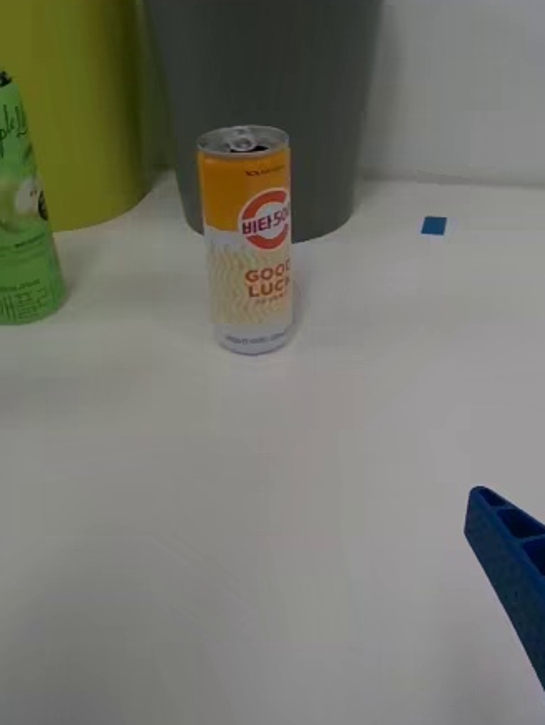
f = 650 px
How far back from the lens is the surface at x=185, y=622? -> 10.7 inches.
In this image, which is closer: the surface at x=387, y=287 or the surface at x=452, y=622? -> The surface at x=452, y=622.
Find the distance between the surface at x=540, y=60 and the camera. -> 22.5 inches.
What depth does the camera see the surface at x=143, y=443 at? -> 14.1 inches.
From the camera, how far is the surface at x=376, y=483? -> 13.1 inches.
